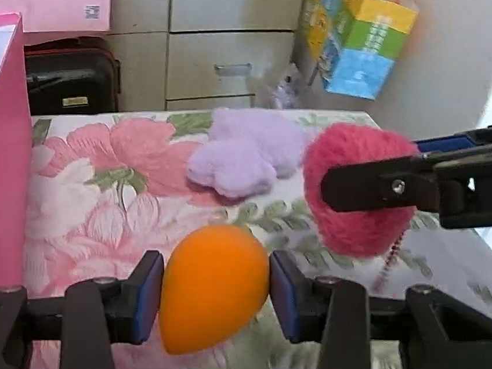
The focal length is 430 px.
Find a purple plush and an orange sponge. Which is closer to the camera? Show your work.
Purple plush: pixel (253, 148), depth ≈ 30.5 cm
Orange sponge: pixel (214, 284), depth ≈ 14.2 cm
Compare the depths: 14.2 < 30.5
Answer: orange sponge
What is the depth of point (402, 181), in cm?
13.2
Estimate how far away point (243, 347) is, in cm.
21.5
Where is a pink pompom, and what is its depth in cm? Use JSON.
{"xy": [366, 232], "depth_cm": 16.6}
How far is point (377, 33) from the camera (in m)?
0.661
